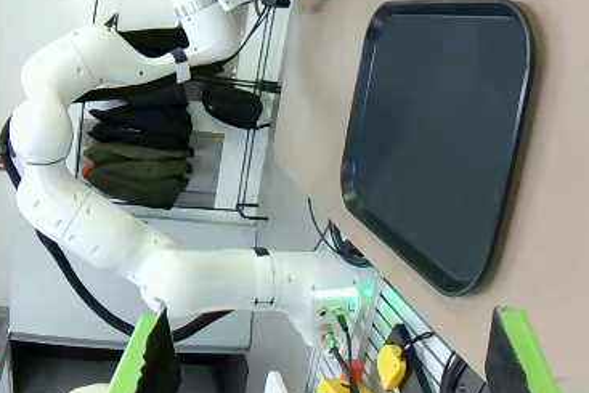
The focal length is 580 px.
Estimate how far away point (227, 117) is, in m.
4.17
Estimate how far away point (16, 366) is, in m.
4.73
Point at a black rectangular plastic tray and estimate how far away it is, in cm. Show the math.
Position in the image: (445, 74)
Edge pixels: (411, 265), (458, 0)
Span in the image = sqrt((458 - 411)^2 + (265 - 0)^2) = 269 px
Physical span ≈ 26.5 cm
Distance from the camera = focal length * physical span / span in the image = 580 * 26.5 / 269 = 57.1 cm
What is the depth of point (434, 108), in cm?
58.2
